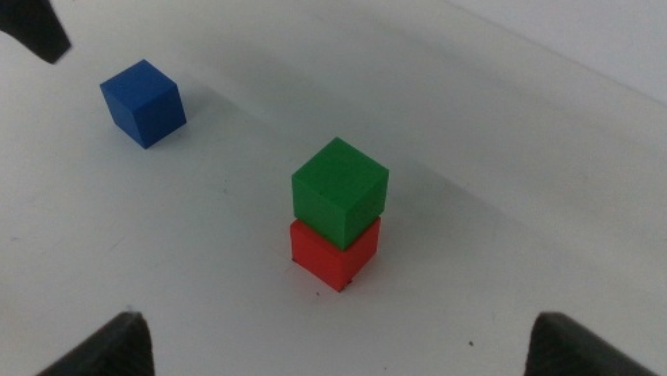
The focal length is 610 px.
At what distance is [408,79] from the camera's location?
63.6 cm

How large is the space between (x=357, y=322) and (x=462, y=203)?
5.89 inches

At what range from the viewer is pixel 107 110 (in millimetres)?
592

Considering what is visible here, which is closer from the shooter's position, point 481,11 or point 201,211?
point 201,211

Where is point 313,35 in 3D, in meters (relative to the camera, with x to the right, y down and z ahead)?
(-0.022, -0.167, 0.673)

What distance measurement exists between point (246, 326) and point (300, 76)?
0.283 meters

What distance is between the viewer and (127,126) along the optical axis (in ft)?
1.830

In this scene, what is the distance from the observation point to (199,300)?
467 mm

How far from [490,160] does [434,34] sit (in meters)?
0.185

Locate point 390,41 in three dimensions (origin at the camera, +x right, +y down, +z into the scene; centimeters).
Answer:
(6.2, -15.9, 67.3)

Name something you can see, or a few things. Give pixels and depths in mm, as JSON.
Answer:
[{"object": "blue cube", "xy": [143, 102], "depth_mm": 530}, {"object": "green cube", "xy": [340, 190], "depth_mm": 406}, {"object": "red cube", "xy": [334, 254], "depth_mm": 441}]

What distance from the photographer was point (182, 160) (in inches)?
21.85

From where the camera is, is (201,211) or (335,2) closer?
(201,211)

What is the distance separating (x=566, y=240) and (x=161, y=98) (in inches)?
14.50

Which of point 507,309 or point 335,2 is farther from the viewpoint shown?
point 335,2

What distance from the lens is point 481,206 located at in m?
0.536

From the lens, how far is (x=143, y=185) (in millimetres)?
536

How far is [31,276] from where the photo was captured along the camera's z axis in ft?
1.560
